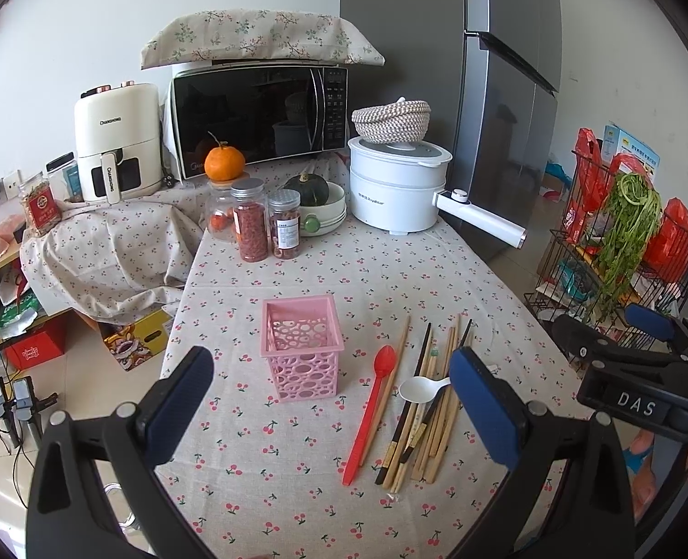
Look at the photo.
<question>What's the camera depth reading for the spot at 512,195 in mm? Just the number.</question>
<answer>885</answer>
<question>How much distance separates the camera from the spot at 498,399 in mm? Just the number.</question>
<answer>74</answer>
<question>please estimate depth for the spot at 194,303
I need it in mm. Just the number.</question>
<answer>408</answer>
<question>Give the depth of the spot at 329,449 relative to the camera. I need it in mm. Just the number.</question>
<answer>259</answer>
